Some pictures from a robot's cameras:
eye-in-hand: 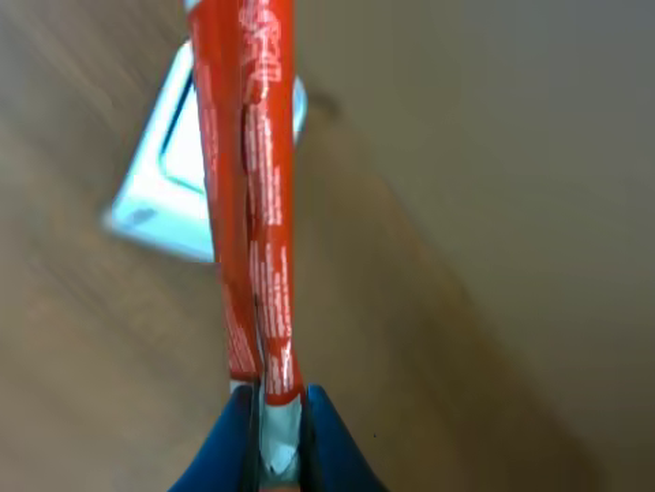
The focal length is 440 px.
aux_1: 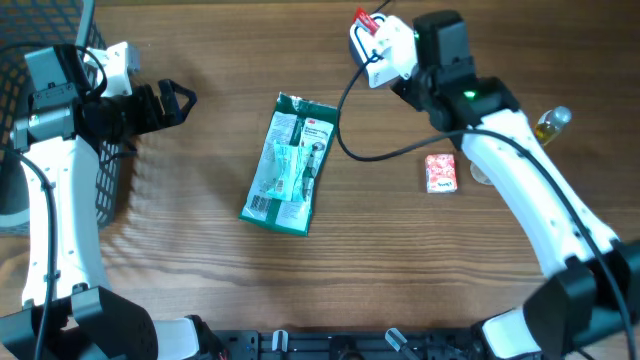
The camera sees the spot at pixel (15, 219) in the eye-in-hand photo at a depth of 250 mm.
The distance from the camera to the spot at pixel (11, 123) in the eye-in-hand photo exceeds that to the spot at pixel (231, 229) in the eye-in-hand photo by 170 mm.
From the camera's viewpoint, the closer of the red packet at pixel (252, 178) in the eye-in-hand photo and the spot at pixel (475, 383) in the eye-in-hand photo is the red packet at pixel (252, 178) in the eye-in-hand photo.
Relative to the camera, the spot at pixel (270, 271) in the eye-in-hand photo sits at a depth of 85 mm.
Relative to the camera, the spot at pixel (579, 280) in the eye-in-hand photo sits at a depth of 453 mm.
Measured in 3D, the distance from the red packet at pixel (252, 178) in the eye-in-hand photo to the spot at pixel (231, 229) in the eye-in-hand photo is 11 mm.
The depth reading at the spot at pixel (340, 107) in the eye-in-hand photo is 432 mm.
